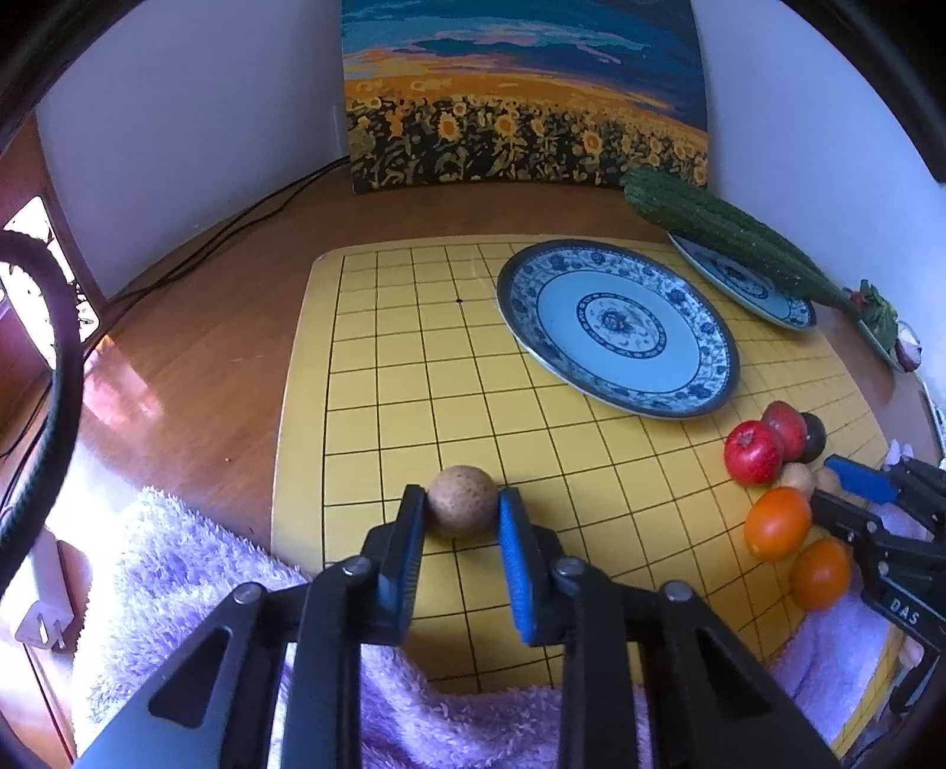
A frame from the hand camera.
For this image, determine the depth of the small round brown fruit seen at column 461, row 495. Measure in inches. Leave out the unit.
4.3

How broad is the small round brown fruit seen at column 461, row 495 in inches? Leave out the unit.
0.9

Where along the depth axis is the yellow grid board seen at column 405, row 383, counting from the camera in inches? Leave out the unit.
6.5

